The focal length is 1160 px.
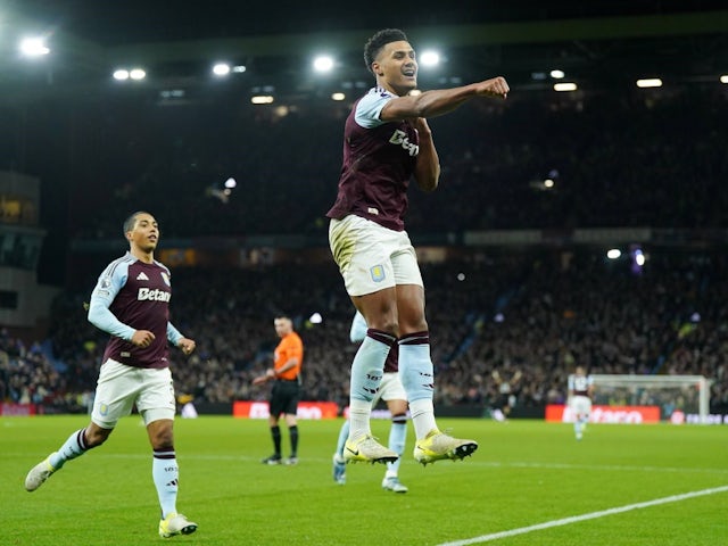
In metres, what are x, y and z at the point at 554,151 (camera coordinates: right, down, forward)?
(8.94, -5.69, 54.44)

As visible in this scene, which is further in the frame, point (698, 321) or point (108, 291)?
point (698, 321)

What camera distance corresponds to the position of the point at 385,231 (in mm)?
7195

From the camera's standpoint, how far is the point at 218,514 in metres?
11.3

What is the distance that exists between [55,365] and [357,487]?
41350 millimetres

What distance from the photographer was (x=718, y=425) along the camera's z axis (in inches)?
1577

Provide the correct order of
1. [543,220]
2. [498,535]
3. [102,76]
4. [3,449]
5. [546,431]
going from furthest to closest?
[543,220], [102,76], [546,431], [3,449], [498,535]

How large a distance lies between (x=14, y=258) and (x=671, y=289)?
1165 inches

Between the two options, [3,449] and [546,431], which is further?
[546,431]

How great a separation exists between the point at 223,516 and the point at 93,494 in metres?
2.87

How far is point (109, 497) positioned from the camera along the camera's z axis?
12953 millimetres

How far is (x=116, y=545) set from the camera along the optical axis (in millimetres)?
8883

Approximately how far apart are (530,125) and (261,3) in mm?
23378

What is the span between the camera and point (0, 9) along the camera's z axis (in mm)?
32969

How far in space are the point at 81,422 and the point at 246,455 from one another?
17.8 m

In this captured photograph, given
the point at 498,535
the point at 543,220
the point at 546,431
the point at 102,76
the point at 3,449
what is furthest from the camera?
the point at 543,220

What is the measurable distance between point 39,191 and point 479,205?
68.0ft

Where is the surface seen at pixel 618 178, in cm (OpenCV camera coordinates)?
(1149, -429, 5241)

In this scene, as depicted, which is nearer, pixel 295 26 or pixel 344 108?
pixel 295 26

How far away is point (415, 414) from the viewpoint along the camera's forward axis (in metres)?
7.21

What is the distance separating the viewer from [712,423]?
42094 mm

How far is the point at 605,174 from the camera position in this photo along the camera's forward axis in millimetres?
52688

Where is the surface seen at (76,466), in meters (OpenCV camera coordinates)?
(-4.30, 2.90, 17.36)
